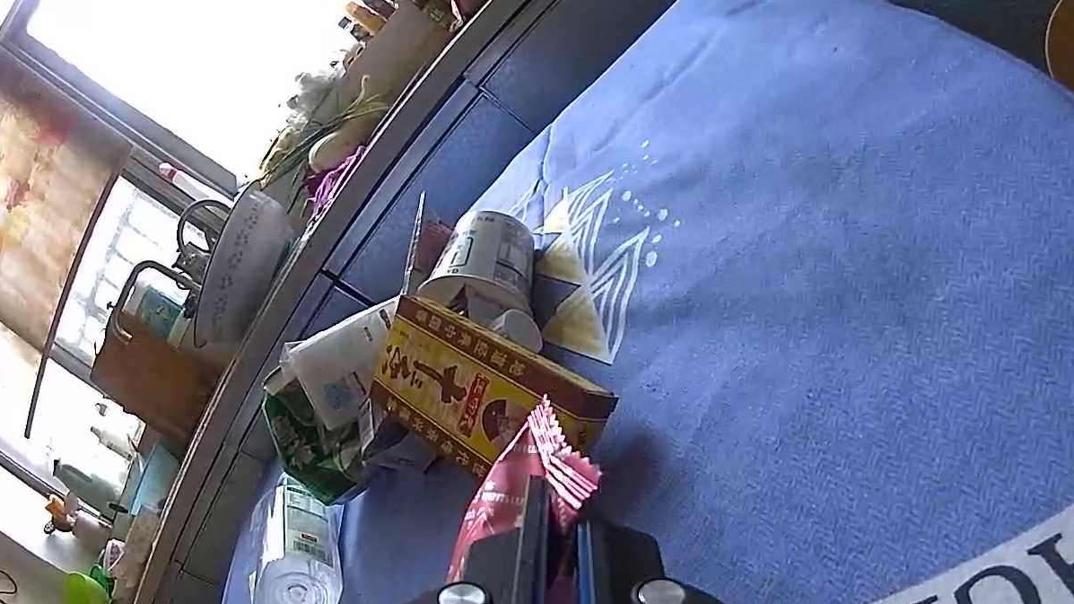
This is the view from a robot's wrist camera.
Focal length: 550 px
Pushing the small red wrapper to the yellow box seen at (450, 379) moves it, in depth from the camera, farther
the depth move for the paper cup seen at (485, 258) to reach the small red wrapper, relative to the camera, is closer
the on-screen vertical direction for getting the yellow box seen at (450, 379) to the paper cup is up
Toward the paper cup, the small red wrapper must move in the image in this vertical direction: up.
